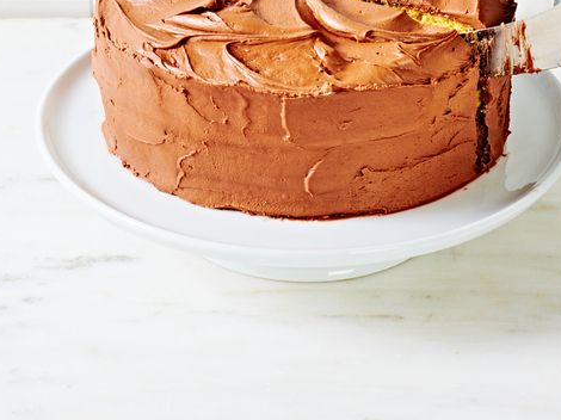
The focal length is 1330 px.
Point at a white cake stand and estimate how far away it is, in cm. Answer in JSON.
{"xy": [303, 236], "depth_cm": 71.2}
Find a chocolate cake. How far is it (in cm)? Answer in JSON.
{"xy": [302, 63], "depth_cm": 71.4}
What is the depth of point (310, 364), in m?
0.726
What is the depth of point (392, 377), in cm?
71.4
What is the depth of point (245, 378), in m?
0.718
